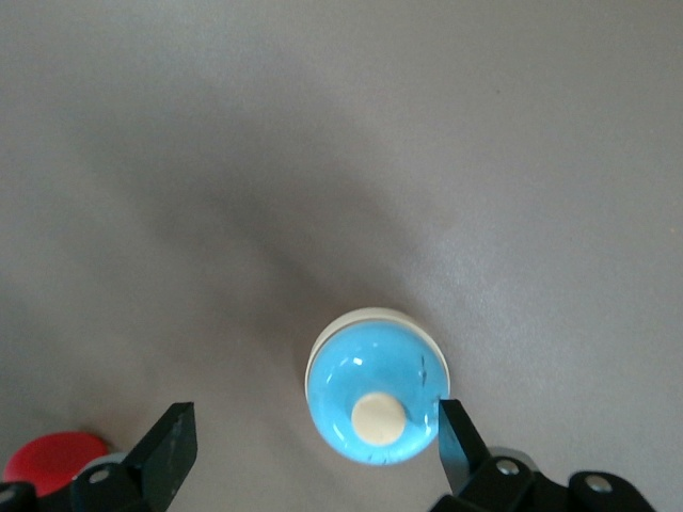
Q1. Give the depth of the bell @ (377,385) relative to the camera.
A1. The distance from the camera to the bell @ (377,385) is 155 mm.

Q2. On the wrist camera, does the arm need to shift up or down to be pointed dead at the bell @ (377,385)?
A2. Pointing the TCP at the bell @ (377,385) means moving it in the image up.

